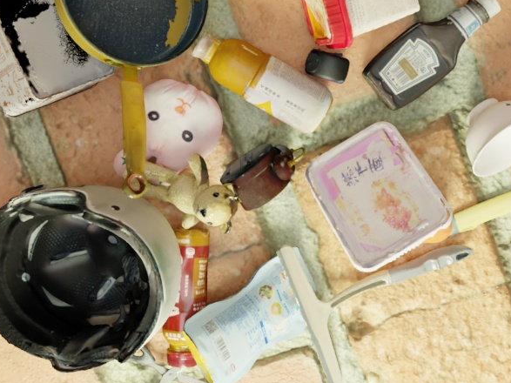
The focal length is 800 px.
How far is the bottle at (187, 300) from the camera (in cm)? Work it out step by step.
Endpoints: (195, 227), (178, 368)
Actual span: about 18.5 cm
Span in the image = sqrt((195 - 178)^2 + (368 - 227)^2) = 142 px
Distance from the camera = focal length * actual span / span in the image = 800 * 18.5 / 142 = 104.2 cm
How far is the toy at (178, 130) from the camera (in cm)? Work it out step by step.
Endpoints: (175, 80), (175, 172)
Actual span: about 12.1 cm
Span in the image = 172 - 80 = 92 px
Distance from the camera = focal length * actual span / span in the image = 800 * 12.1 / 92 = 105.2 cm
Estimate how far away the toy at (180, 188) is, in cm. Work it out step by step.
Endpoints: (146, 161), (231, 221)
Actual span: about 13.1 cm
Span in the image = sqrt((231 - 146)^2 + (221 - 161)^2) = 104 px
Distance from the camera = focal length * actual span / span in the image = 800 * 13.1 / 104 = 100.8 cm
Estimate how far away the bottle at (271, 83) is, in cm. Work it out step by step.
Endpoints: (195, 44), (326, 115)
Actual span: about 19.2 cm
Span in the image = sqrt((326 - 195)^2 + (115 - 44)^2) = 149 px
Distance from the camera = focal length * actual span / span in the image = 800 * 19.2 / 149 = 103.1 cm
